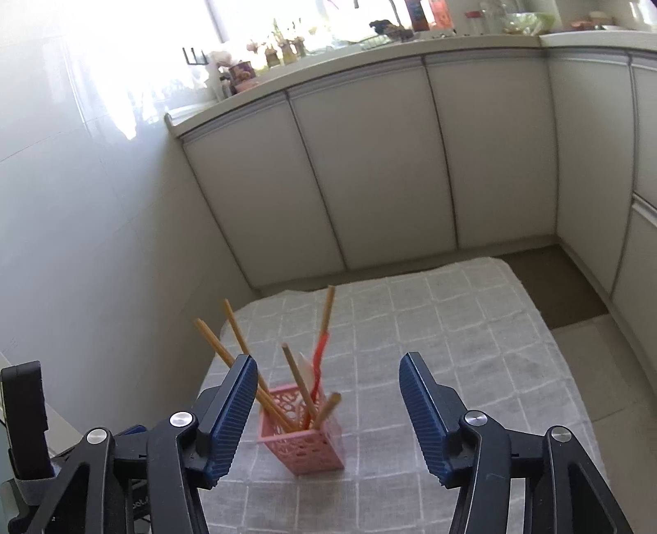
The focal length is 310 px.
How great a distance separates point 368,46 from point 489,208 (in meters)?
0.773

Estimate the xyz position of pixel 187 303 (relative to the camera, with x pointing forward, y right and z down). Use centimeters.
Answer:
(81.8, -40.8, 7.6)

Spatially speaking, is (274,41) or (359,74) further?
(274,41)

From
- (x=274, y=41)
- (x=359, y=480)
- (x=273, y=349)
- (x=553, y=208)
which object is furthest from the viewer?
(x=274, y=41)

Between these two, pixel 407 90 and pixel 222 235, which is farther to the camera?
pixel 222 235

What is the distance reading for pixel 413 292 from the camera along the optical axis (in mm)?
533

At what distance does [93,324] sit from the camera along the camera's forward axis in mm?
503

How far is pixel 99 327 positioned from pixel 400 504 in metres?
0.642

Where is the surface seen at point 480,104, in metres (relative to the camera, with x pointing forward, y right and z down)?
(0.694, 0.428, -0.488)

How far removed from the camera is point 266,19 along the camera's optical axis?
1.047 meters

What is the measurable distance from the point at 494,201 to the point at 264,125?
74.8 centimetres

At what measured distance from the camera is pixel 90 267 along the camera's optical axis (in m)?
0.516

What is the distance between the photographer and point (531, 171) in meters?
0.777

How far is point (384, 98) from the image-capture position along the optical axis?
732 mm

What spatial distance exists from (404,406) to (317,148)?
28.69 inches

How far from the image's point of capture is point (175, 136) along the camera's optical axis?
82.4 centimetres

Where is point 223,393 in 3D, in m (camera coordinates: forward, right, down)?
(0.074, -0.028, 0.031)

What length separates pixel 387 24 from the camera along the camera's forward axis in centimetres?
85.9

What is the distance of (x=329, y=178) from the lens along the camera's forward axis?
888 mm

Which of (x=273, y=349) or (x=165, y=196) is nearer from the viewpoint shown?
(x=273, y=349)

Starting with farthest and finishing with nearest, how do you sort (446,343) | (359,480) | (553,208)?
(553,208), (446,343), (359,480)

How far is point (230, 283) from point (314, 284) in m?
0.307

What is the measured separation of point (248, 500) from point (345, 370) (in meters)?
0.241
